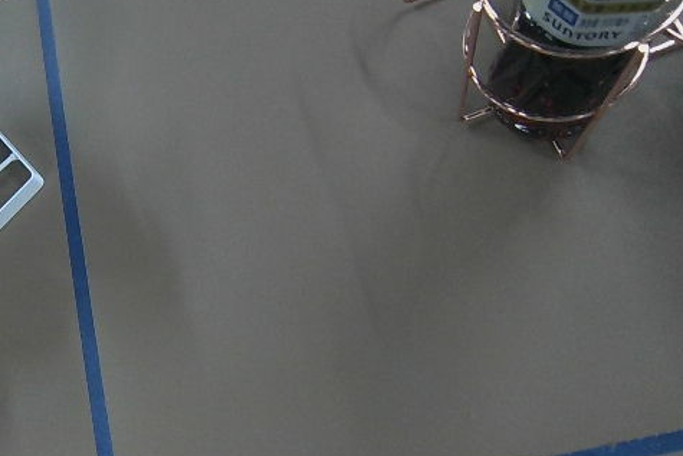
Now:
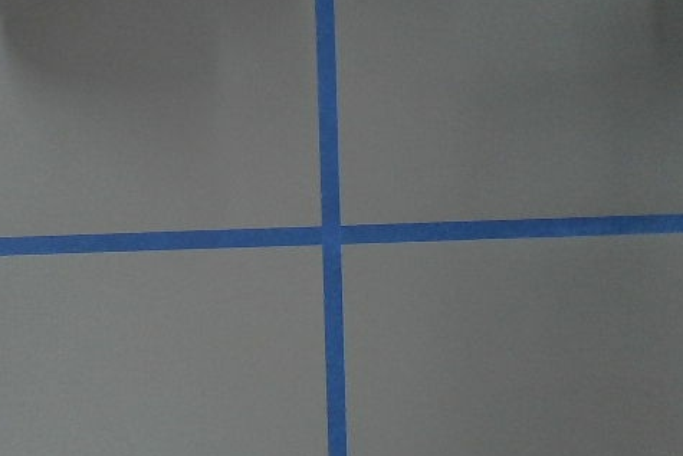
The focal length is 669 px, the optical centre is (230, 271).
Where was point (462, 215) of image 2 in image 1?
out of view
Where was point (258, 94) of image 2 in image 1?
[44, 431]
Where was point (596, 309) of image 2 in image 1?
out of view
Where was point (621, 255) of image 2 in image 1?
out of view
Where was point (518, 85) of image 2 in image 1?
[258, 383]
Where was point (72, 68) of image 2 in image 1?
out of view
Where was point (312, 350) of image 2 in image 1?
out of view
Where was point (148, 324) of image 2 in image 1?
out of view
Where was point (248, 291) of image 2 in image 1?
out of view
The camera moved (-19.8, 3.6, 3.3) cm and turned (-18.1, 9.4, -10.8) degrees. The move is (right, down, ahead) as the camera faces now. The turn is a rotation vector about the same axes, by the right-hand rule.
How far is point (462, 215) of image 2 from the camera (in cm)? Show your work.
Same point in image 1: out of view, so can't triangulate
Depth by eye ≈ 35.3 cm
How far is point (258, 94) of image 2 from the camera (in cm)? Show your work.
Same point in image 1: (44, 431)
Lens distortion: small
Without the rotation = (44, 431) rotated by (18.1, -9.4, 10.8) degrees = (-85, 171)
Parallax in x = -85 - 258 = -343 px
Pixels from centre = -85 - 230 = -315 px
Depth = (focal length * move right - pixels from centre * move ahead) / parallax = (669 * (-19.8) - (-315) * 3.3) / (-343) = (-13246.2 - (-1039.5)) / (-343) = -12206.7 / (-343) = 35.6 cm
